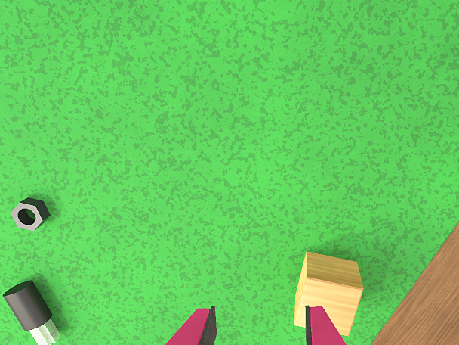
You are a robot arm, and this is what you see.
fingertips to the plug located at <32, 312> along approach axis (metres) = 0.12
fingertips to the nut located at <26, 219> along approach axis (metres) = 0.13
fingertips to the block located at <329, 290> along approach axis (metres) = 0.10
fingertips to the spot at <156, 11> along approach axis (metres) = 0.13
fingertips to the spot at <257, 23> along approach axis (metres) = 0.13
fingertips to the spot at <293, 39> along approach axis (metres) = 0.13
